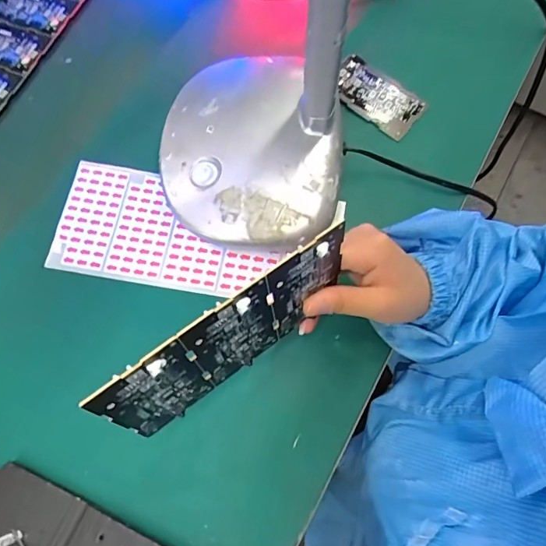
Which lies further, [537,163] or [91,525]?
[537,163]

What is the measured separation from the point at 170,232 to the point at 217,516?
23.9 centimetres

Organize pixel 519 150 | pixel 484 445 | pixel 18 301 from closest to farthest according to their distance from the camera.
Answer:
1. pixel 484 445
2. pixel 18 301
3. pixel 519 150

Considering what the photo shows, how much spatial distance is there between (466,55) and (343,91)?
0.738ft

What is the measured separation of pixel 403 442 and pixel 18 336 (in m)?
0.319

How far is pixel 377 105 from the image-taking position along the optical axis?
45.1cm

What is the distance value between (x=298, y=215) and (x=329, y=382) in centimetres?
13.8

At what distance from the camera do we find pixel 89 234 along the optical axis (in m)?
0.393

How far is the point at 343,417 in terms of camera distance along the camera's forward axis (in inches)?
13.47

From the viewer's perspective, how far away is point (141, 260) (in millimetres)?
387

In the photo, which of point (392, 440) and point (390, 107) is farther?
point (390, 107)

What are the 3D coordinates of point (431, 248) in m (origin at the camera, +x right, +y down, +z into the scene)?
(0.125, -0.019, 0.348)

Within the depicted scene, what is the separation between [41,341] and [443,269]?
1.086 ft

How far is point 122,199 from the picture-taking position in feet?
1.333

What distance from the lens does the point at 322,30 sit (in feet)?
0.972

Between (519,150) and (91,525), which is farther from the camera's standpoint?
(519,150)

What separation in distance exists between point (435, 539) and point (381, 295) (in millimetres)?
149

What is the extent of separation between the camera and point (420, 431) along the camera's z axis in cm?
30.2

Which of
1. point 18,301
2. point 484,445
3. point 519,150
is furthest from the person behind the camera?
point 519,150

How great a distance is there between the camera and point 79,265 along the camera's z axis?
383 millimetres

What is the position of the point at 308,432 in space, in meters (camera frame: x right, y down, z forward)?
(0.028, 0.127, 0.340)

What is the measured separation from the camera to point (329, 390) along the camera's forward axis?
0.349 m

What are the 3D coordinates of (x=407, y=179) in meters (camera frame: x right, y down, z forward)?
(0.127, -0.087, 0.416)
